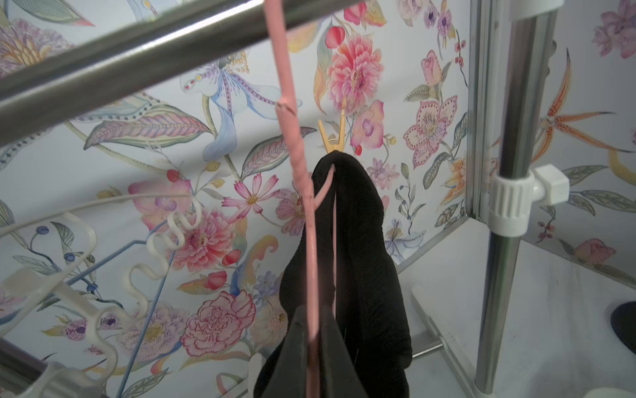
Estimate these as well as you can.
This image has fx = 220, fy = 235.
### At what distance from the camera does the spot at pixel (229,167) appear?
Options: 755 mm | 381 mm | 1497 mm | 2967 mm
381 mm

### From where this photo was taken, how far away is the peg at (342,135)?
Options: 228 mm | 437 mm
437 mm

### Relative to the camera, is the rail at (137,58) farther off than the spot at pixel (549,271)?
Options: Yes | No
No

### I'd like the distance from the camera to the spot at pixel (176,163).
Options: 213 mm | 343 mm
343 mm

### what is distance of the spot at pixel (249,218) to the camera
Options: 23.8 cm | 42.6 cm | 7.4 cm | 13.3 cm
42.6 cm

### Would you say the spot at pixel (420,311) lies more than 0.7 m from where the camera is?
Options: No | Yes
No

